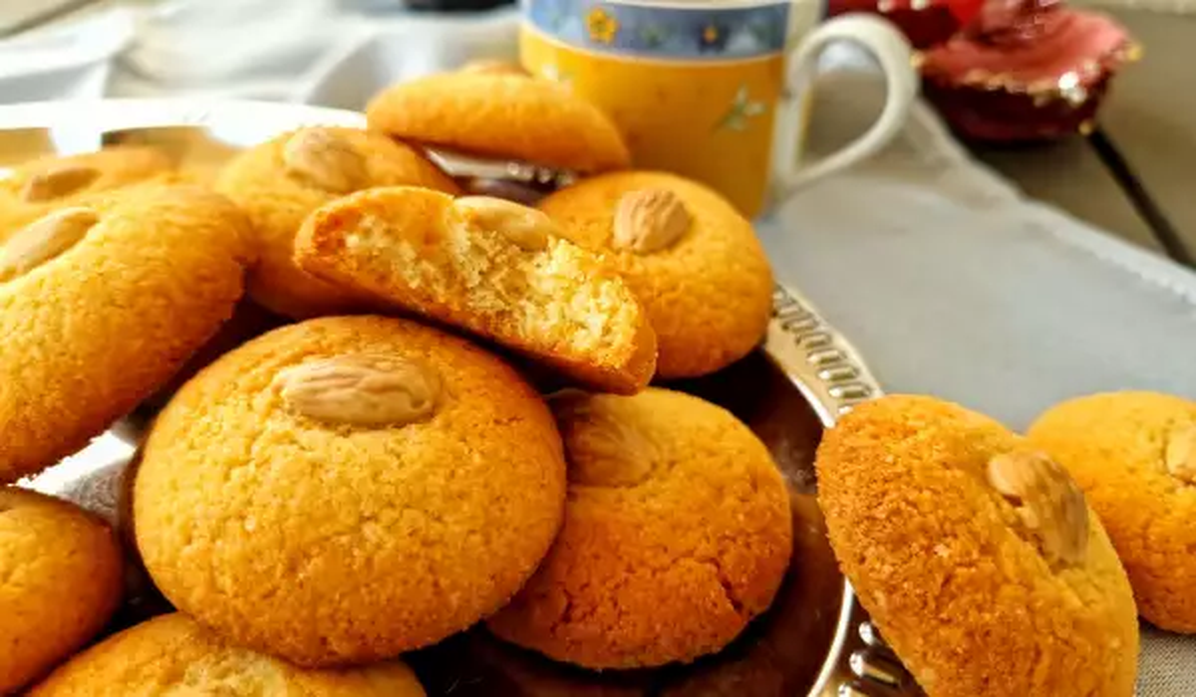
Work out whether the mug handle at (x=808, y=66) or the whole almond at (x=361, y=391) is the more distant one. The mug handle.
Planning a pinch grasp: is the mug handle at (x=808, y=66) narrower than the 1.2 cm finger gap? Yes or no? No.
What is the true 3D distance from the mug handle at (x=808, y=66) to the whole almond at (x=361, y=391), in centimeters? Roughly 15.9 cm.
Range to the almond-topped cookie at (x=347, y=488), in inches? Roughly 9.2 in.
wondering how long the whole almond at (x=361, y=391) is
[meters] Roughly 0.024 m.
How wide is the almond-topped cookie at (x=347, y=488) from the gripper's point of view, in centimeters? Roughly 6.0 cm.
